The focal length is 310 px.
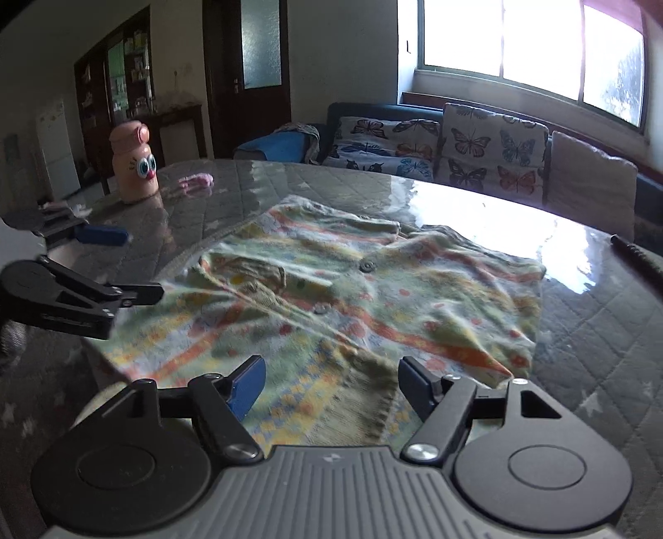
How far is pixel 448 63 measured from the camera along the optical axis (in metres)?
1.873

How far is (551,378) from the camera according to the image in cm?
17.7

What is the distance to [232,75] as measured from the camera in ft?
7.113

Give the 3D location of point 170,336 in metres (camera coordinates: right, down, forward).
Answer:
(-0.117, 0.036, 0.200)

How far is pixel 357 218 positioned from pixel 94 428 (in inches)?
13.97

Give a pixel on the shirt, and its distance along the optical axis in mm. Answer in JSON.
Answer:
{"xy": [352, 299], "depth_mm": 248}

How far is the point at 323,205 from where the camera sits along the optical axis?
0.395 meters

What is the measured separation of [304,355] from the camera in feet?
0.629

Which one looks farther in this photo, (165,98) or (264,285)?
(165,98)

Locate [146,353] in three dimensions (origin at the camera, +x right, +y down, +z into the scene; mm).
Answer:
(-128, 45, 182)

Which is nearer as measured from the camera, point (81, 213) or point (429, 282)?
point (429, 282)

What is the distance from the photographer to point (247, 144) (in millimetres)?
1391

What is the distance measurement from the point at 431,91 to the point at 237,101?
5.378ft

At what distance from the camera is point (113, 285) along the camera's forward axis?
0.177 meters

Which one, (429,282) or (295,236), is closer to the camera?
(429,282)

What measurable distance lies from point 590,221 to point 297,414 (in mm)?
1756

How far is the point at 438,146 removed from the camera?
4.908 feet

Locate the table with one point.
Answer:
(601, 332)

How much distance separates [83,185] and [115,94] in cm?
142.0
